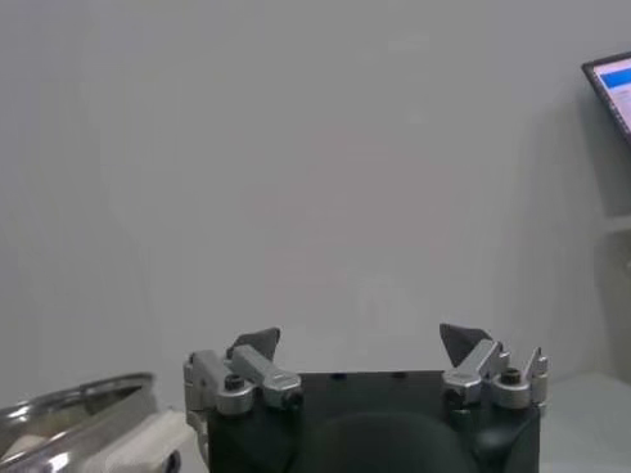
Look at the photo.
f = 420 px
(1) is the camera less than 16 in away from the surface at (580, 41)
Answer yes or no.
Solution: no
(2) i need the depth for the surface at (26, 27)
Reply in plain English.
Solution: The camera is 27.1 in from the surface at (26, 27).
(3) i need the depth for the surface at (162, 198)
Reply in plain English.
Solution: 26.5 in or so.
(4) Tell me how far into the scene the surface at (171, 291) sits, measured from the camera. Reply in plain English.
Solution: I'd say 26.4 in.
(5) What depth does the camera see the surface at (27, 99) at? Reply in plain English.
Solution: Around 26.9 in.
